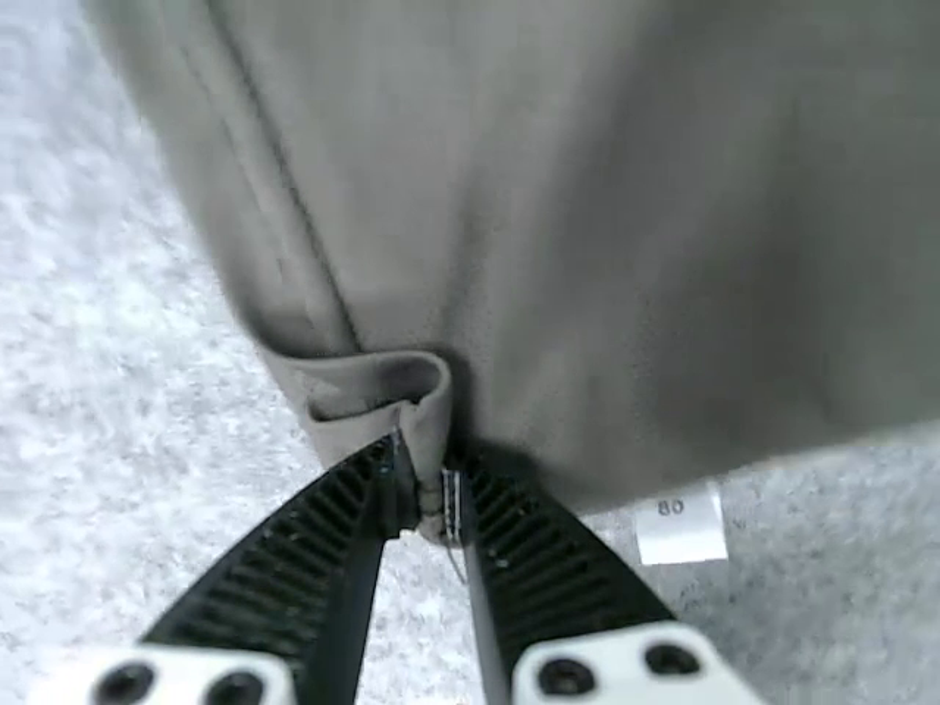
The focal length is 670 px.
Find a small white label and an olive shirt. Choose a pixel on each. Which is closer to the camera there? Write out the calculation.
Small white label: pixel (679, 523), depth ~ 16.2 cm
Olive shirt: pixel (588, 221), depth ~ 12.0 cm
Depths: 12.0 < 16.2
Answer: olive shirt
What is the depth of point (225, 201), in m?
0.121
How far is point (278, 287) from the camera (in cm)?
12.7
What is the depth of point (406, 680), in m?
0.186
